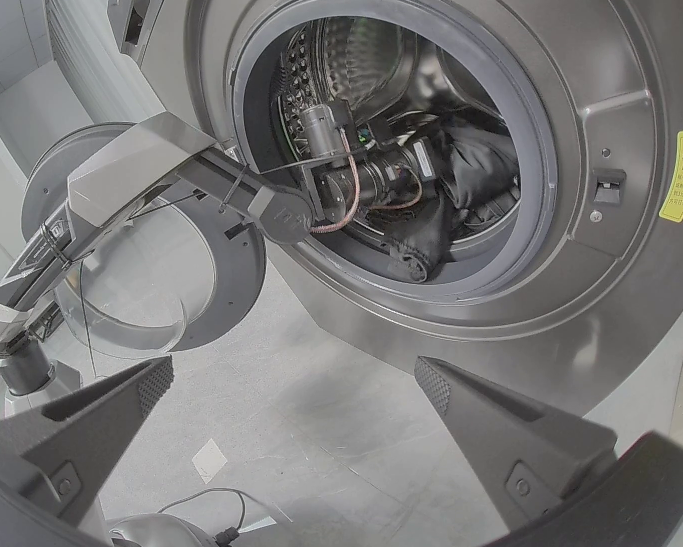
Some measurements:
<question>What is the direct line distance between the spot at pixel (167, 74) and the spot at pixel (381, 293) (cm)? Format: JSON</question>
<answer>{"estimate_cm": 41.9}</answer>
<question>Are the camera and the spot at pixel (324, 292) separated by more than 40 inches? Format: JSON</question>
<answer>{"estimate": false}</answer>
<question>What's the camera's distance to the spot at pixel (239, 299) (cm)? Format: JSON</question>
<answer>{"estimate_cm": 43.0}</answer>
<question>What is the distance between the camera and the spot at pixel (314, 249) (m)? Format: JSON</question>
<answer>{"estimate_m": 0.378}</answer>
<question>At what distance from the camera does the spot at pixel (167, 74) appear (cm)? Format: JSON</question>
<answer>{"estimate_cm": 22.5}</answer>
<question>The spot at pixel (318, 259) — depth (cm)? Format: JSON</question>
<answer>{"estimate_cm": 41.3}</answer>
